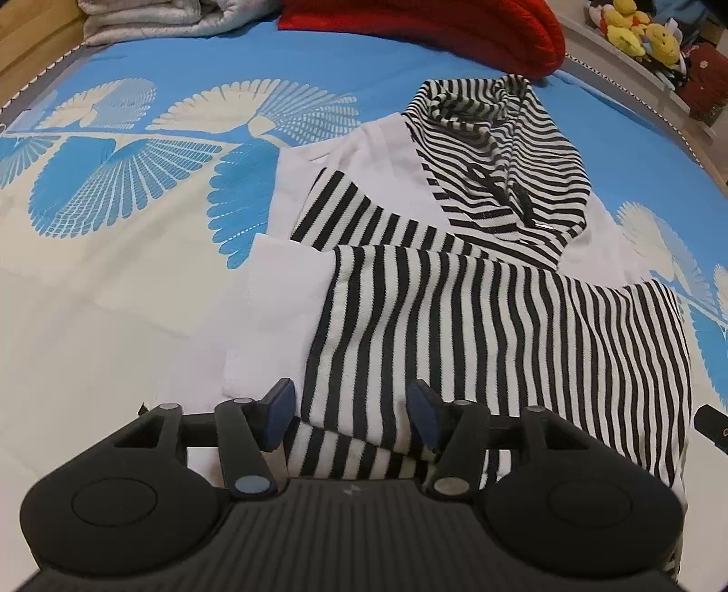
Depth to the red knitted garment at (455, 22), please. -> around 0.444 m
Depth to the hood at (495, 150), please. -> around 0.324 m
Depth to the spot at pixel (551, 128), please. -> around 0.373 m
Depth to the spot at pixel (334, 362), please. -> around 0.201 m
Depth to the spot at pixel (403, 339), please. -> around 0.214 m
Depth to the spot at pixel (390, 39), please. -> around 0.508 m
